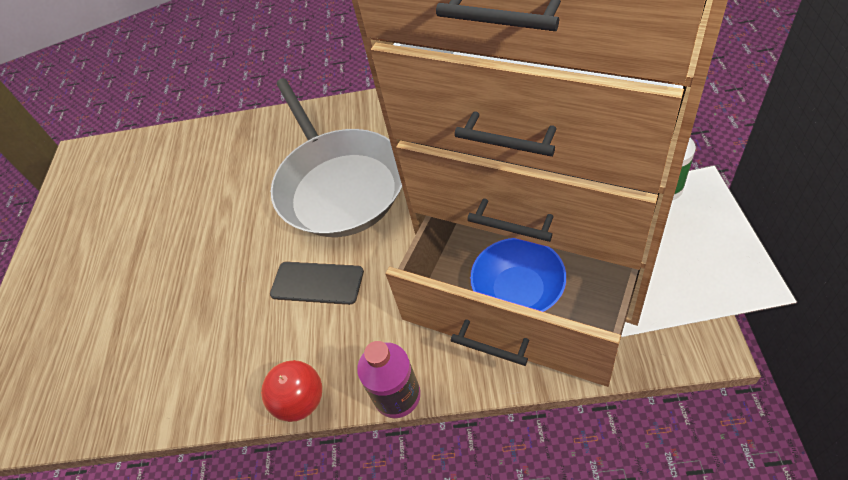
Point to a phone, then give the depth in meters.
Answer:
(317, 283), 0.974 meters

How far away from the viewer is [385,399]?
77.7 centimetres

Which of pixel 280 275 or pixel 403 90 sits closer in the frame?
pixel 403 90

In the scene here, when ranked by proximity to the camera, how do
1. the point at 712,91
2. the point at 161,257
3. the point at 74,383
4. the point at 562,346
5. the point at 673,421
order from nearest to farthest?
1. the point at 562,346
2. the point at 74,383
3. the point at 161,257
4. the point at 673,421
5. the point at 712,91

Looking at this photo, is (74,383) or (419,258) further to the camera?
(74,383)

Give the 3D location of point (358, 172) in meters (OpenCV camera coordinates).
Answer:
(-0.120, -0.124, 1.113)

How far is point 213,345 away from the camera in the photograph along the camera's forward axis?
94.5 centimetres

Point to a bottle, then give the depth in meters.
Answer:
(389, 379), 0.752 meters

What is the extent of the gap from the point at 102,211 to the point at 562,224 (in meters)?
0.893

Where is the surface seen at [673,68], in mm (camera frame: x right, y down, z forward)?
(205, -141, 500)

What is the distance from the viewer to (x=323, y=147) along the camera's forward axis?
1133 millimetres

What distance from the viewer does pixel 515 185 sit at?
2.306 feet

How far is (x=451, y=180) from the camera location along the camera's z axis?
746mm

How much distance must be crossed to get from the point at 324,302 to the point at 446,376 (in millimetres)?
233

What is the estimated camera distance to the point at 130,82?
2702 millimetres

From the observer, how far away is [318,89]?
97.34 inches

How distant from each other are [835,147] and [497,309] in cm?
81.6

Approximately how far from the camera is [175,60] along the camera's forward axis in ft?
9.025

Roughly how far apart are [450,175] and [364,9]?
22.8 cm
